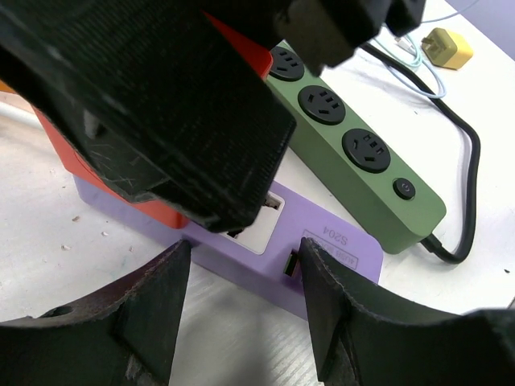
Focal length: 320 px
**If you average the pixel positions of the yellow charger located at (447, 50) and the purple power strip, is the result to the left or right of the yellow charger?**
left

**From the camera's view, to catch the yellow charger before it topples sideways into the purple power strip, put the support on its right or left side?**
left

